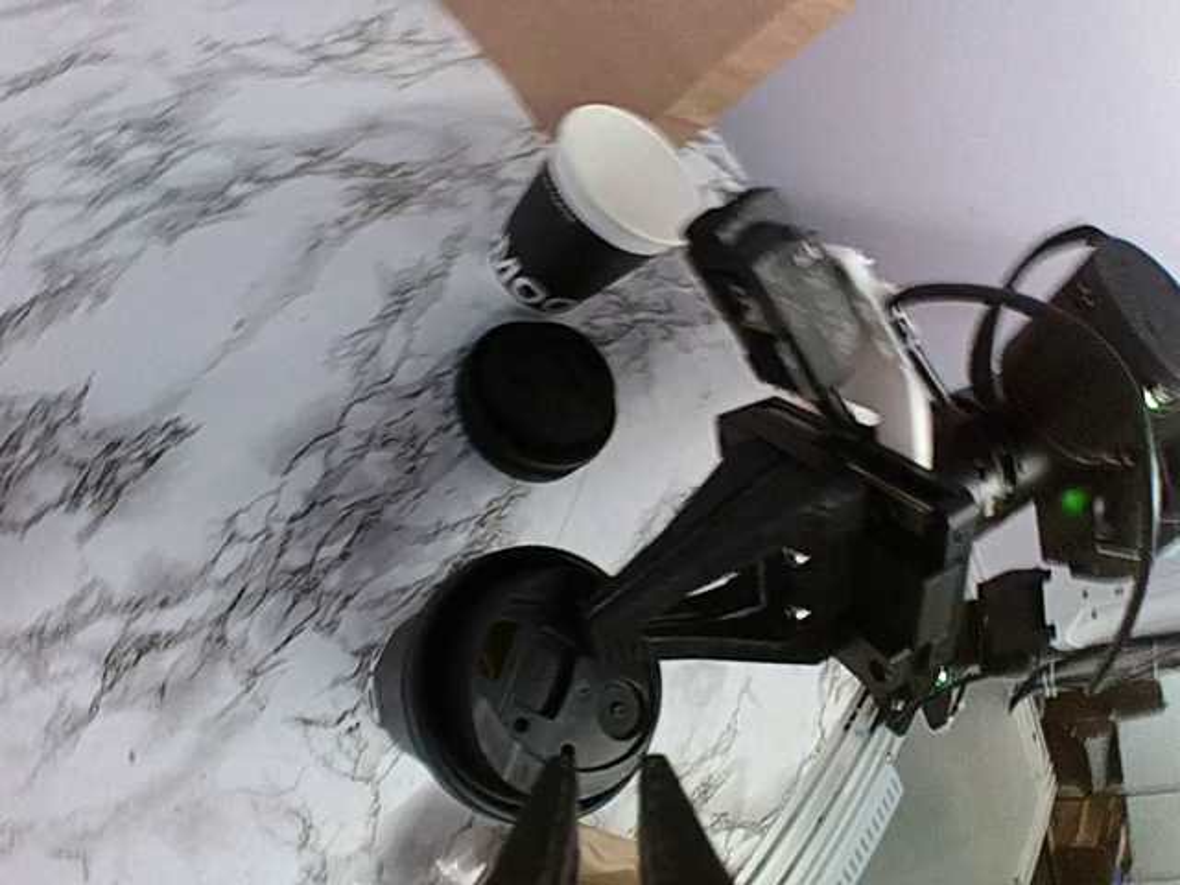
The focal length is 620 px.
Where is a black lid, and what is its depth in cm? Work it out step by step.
Location: (535, 382)
Opposite edges: (536, 323), (536, 480)
Span in pixels = 480 - 323 = 157 px
Physical span ≈ 8.4 cm
Distance = focal length * physical span / span in pixels = 620 * 8.4 / 157 = 33.2 cm
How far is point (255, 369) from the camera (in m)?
0.26
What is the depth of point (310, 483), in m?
0.26
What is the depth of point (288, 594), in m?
0.24
